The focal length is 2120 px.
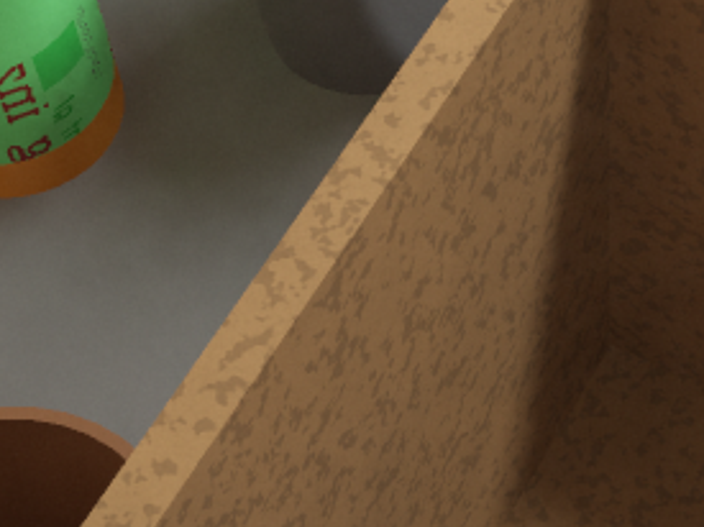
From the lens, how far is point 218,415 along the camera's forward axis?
325 millimetres

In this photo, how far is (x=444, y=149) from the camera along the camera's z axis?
36.4 cm

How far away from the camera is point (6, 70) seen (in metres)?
0.525

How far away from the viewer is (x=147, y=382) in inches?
20.88

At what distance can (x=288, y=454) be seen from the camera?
353mm
